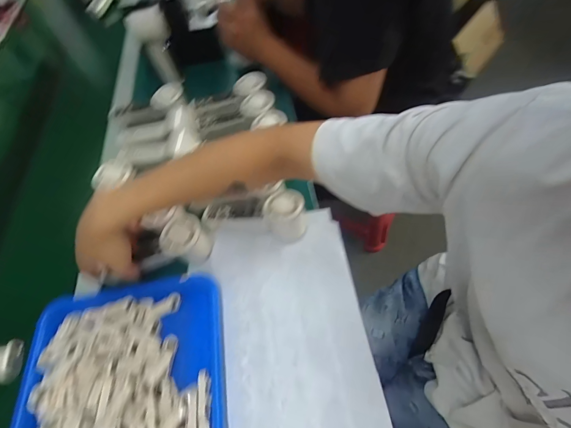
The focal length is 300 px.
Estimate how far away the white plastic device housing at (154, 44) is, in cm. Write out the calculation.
Opposite edges: (140, 8), (167, 83)
Real span: about 16.5 cm
Apparent span = sqrt((167 - 140)^2 + (83 - 8)^2) = 80 px
Depth = focal length * real span / apparent span = 300 * 16.5 / 80 = 61.9 cm
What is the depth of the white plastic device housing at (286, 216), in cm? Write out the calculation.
Opposite edges: (286, 189), (286, 243)
Real span: about 8.1 cm
Apparent span = 243 - 189 = 54 px
Depth = focal length * real span / apparent span = 300 * 8.1 / 54 = 45.0 cm
